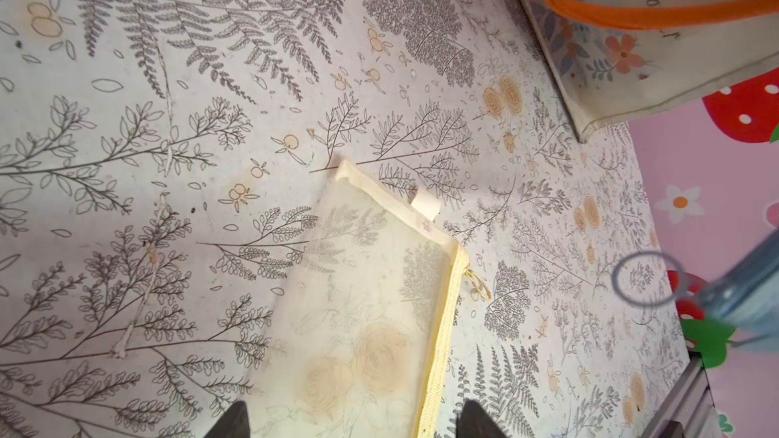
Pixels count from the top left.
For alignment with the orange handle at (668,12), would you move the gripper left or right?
right
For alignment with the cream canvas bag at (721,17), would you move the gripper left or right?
right
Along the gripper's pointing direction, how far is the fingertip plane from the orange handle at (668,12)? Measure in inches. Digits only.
9.5
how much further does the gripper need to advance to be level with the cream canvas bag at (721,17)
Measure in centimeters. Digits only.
21.4
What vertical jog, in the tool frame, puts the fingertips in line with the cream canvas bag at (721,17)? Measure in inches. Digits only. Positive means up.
4.1
